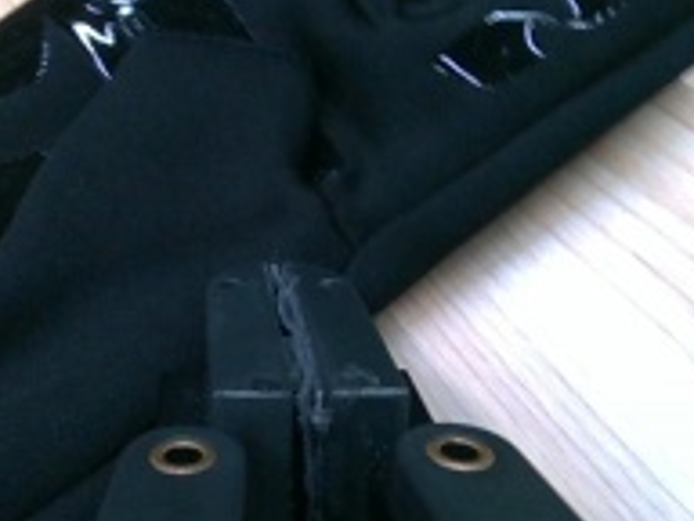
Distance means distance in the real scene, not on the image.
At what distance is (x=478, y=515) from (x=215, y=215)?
6.9 centimetres

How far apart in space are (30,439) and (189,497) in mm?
46

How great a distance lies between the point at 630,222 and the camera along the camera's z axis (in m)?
0.129

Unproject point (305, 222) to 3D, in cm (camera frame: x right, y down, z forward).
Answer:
(-0.7, -0.6, 11.8)

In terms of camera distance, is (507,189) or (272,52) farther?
(272,52)

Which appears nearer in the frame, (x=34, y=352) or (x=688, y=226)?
(x=34, y=352)

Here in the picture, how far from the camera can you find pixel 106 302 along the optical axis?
11.0 centimetres

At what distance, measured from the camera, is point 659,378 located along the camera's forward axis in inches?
4.64

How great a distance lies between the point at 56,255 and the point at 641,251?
87 millimetres

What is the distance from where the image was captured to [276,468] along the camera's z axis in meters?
0.072

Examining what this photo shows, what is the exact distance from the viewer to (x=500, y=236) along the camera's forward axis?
117 mm

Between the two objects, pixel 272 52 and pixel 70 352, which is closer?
pixel 70 352

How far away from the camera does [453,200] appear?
11.2cm

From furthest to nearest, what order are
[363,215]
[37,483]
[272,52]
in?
[272,52] → [363,215] → [37,483]

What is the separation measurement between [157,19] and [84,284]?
5.6 centimetres

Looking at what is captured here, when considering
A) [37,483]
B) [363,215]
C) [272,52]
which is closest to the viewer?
[37,483]

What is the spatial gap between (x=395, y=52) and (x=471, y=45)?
0.012m

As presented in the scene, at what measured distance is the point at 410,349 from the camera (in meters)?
0.121

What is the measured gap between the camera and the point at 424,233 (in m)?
0.110

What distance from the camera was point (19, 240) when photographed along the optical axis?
111 mm

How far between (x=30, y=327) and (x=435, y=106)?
2.70 inches

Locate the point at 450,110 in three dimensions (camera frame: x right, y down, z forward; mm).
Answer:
(15, -22, 122)

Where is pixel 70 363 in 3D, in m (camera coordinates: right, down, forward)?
(-0.038, 0.014, 0.103)
